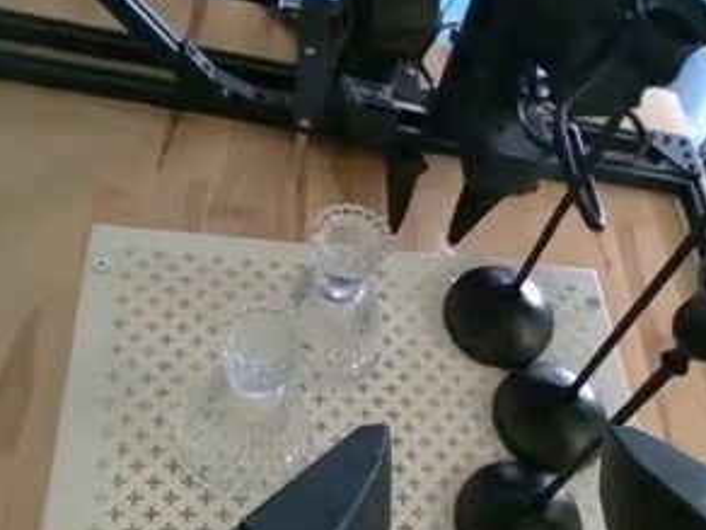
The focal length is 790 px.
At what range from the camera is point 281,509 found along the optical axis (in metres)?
0.078

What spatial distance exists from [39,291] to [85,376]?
9.15 inches

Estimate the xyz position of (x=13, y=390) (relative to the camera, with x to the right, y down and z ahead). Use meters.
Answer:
(-0.231, 0.087, 0.556)

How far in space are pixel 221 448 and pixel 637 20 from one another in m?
0.256

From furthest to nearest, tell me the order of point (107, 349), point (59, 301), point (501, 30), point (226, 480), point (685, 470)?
point (59, 301), point (501, 30), point (107, 349), point (226, 480), point (685, 470)

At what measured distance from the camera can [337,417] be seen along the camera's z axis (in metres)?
0.418

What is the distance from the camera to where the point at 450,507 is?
0.395 m

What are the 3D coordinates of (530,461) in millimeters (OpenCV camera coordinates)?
(97, 106, 412)

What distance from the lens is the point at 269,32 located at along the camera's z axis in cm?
86.3

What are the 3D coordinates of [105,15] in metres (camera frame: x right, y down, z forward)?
(-0.239, -0.241, 0.811)

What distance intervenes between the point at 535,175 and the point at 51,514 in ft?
1.050

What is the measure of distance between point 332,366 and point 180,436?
8.2 centimetres

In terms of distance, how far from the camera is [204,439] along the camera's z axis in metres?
0.360

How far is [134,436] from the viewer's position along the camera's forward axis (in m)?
0.388

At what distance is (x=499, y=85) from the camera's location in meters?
0.480

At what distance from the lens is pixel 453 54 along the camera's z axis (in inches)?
19.79

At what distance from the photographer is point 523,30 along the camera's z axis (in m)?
0.447

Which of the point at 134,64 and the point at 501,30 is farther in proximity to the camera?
the point at 134,64

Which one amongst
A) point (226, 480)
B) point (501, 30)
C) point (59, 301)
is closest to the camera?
point (226, 480)

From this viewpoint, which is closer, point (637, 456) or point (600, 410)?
point (637, 456)

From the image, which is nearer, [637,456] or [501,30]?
[637,456]

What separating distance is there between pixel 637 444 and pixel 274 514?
0.046 m

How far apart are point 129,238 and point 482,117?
22.2 cm
